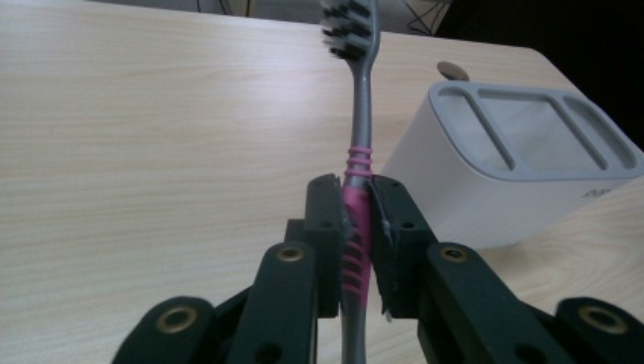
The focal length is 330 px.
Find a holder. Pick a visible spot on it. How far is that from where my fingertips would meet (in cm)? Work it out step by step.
Where the fingertips would meet: pixel (350, 204), depth ~ 11.4 cm
Holder: pixel (501, 188), depth ~ 17.4 cm
Ahead = object depth - fingertip depth = 17.4 - 11.4 = 6.0 cm
Right of the fingertips ~ 8.6 cm
Down from the fingertips ~ -0.4 cm
Total distance = sqrt(ahead**2 + right**2 + down**2) = sqrt(6.0**2 + 8.6**2 + (-0.4)**2) = 10.5 cm
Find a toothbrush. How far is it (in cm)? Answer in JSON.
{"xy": [359, 152], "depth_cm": 10.5}
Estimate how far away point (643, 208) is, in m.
0.383
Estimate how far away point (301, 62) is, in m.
0.366
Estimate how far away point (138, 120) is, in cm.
26.3
